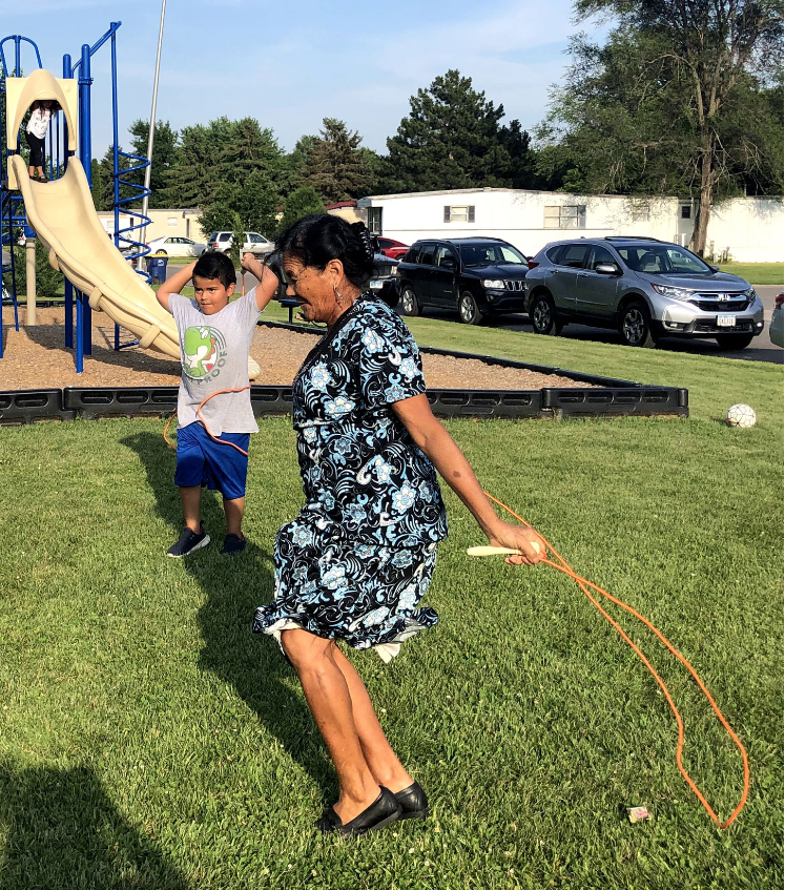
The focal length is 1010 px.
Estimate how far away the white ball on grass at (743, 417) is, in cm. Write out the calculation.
Endpoints: (726, 416), (756, 416)
Real size ~ 28.6 cm
Size in the image = 756 - 726 = 30 px
Distance = focal length * real size / size in the image = 1010 * 28.6 / 30 = 962.9 cm
